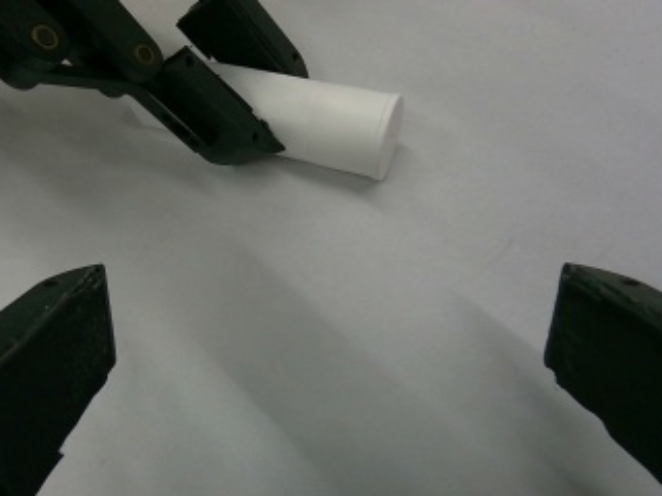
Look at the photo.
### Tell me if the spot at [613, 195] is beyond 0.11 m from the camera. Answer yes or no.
Yes.

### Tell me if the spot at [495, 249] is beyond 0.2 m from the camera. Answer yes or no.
No.

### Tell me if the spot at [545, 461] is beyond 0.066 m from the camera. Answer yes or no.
Yes.

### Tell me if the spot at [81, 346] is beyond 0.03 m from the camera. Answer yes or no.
Yes.

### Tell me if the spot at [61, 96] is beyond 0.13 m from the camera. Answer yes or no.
Yes.

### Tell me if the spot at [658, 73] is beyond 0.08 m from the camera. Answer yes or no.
Yes.

